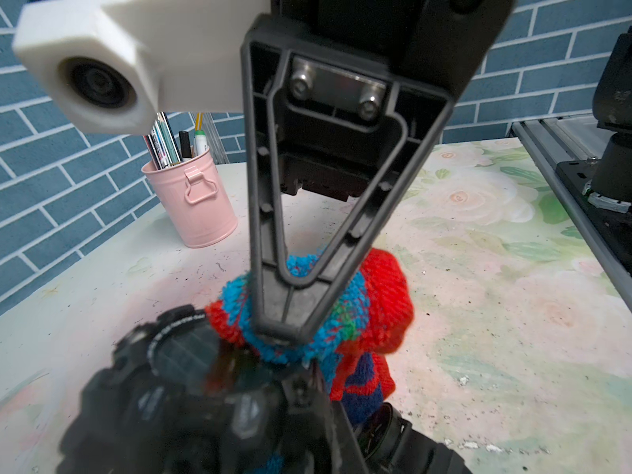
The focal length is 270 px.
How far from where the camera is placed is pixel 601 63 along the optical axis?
1.510 ft

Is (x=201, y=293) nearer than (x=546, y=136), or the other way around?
(x=201, y=293)

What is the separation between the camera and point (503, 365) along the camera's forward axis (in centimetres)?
18.5

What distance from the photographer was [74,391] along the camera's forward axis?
0.242 m

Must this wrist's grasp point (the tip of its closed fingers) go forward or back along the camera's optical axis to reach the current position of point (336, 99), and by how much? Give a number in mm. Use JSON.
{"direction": "back", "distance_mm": 18}

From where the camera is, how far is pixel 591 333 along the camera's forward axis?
0.191 metres

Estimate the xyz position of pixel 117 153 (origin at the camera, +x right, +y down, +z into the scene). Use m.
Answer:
(-0.397, -0.156, 0.551)

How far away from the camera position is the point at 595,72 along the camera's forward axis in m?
0.468

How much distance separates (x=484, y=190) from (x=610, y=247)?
0.492 feet

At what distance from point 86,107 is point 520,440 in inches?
10.23

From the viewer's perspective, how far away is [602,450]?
13.9 centimetres

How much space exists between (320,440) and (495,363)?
0.185m

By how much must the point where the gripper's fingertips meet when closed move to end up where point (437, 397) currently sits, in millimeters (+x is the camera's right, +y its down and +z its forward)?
(83, 49, 85)

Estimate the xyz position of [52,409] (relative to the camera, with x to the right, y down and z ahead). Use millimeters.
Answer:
(-235, 143, 231)

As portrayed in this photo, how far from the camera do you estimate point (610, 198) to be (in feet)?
0.923

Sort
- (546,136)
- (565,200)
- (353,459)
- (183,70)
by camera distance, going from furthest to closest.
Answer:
(546,136), (565,200), (183,70), (353,459)

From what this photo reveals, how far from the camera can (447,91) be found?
0.069 metres

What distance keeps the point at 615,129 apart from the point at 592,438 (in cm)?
28.0

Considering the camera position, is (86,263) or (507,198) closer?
(507,198)

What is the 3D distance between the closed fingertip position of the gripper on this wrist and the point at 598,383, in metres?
0.200

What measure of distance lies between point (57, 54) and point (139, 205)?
0.589 metres

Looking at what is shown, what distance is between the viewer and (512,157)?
43.5 cm

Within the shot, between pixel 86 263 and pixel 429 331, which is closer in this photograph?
pixel 429 331

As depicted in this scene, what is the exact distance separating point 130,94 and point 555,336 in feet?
0.949

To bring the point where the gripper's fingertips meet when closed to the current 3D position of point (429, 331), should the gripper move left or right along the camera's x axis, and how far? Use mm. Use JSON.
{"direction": "right", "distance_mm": 94}

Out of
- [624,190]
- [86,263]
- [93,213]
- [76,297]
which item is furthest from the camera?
[93,213]

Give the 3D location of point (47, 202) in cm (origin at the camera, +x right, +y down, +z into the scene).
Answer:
(-44.2, -5.2, 44.9)
